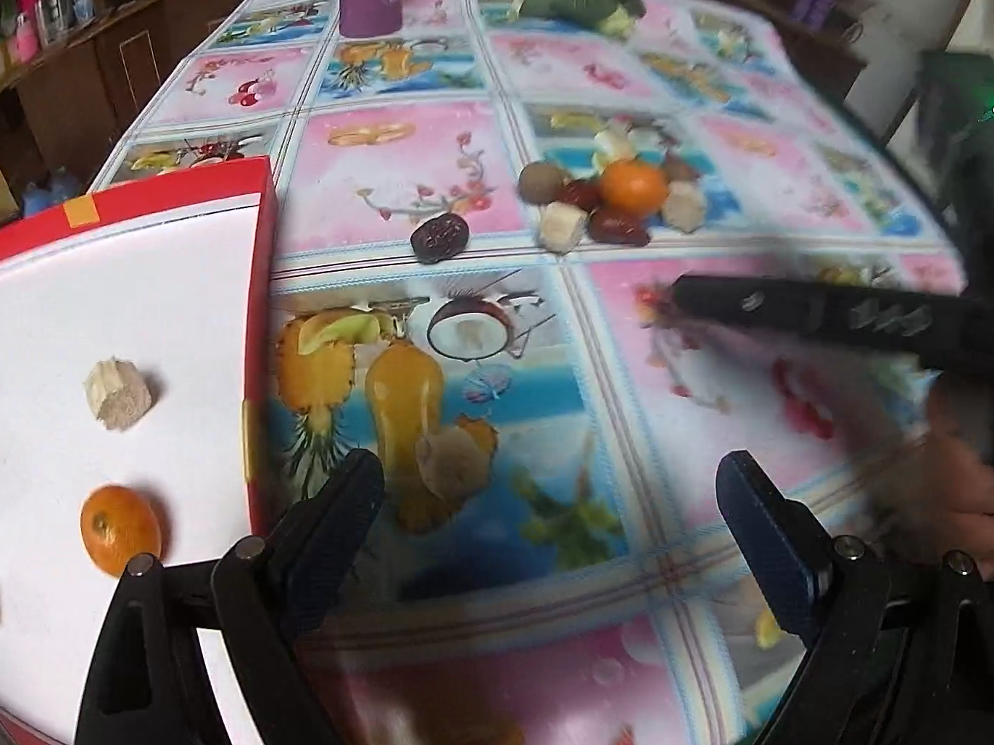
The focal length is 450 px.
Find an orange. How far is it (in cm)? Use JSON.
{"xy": [632, 187], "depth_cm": 21.1}
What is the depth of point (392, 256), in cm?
18.9
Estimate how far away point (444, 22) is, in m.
0.369
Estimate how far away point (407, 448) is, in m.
0.144
